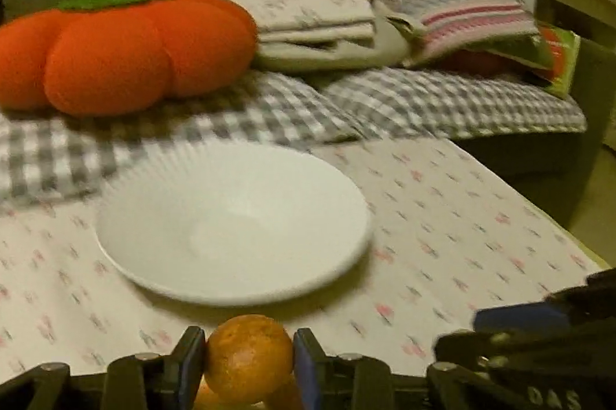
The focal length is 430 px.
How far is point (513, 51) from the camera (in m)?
0.643
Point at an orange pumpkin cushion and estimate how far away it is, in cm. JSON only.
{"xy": [109, 62], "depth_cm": 37.6}
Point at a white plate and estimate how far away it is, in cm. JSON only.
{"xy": [221, 224], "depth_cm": 37.4}
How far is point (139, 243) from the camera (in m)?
0.320
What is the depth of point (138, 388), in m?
0.088
